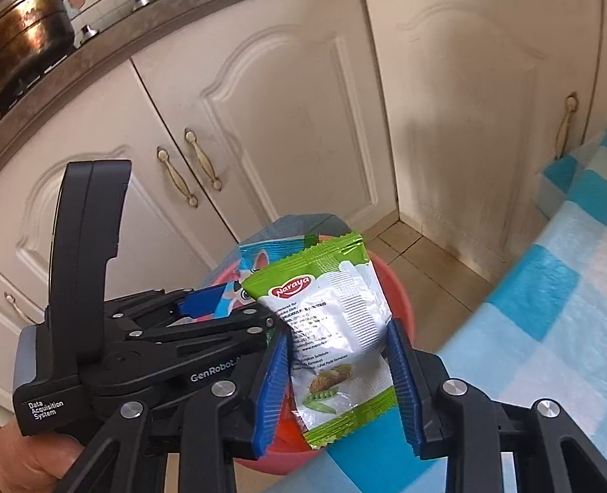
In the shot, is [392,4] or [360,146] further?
[360,146]

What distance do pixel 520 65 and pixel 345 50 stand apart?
1.058 ft

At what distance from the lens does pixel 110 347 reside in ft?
0.37

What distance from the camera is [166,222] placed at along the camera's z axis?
20.76 inches

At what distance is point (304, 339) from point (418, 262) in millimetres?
799

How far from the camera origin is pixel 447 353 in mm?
139

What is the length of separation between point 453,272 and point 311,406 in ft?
2.56

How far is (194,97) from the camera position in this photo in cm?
43.4

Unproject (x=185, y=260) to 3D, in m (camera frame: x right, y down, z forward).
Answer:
(-0.232, 0.027, 0.593)

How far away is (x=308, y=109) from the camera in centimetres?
55.1

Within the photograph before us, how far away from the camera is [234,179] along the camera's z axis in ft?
1.82

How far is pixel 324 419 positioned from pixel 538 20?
0.45 meters

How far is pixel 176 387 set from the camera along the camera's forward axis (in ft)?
0.36

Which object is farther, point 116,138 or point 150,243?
point 150,243

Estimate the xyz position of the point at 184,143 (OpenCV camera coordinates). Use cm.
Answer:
(-19.5, -16.4, 46.9)

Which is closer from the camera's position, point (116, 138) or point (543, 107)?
point (543, 107)

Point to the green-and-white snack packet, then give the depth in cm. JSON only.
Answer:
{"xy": [336, 325], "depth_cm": 11.4}

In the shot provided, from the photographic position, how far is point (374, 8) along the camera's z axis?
0.45m
